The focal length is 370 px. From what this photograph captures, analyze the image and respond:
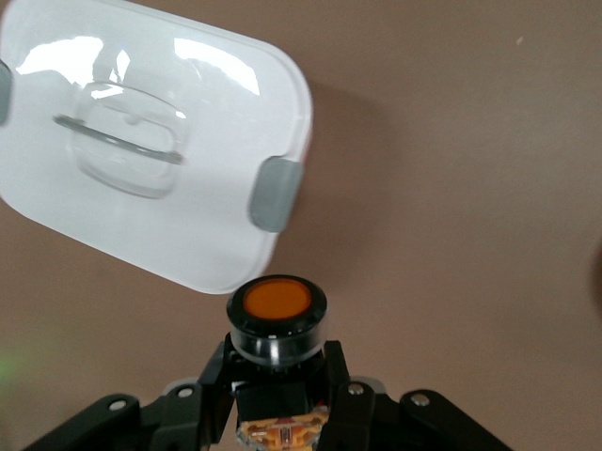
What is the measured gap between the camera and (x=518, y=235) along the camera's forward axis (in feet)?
1.376

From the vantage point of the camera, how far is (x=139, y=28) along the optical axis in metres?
0.328

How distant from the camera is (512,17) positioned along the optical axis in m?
0.386

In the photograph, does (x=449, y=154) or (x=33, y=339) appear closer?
(x=449, y=154)

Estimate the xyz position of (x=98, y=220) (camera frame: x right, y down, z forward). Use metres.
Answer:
(-0.214, -0.007, 0.377)

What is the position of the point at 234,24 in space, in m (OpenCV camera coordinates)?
(-0.086, -0.255, 0.455)

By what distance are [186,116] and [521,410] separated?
51.6cm

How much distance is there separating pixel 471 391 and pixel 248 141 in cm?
41.3

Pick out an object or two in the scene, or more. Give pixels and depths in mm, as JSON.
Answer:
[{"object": "switch", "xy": [277, 315], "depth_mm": 128}]

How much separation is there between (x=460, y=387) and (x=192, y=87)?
46.9 centimetres

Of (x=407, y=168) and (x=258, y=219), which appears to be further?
(x=407, y=168)

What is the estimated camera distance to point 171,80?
33.0 centimetres

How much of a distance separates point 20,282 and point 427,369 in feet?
2.158

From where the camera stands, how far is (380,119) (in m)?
0.435

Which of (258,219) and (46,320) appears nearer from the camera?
(258,219)

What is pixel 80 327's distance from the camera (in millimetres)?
589

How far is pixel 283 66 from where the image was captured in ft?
0.996

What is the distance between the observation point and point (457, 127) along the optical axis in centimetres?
41.6
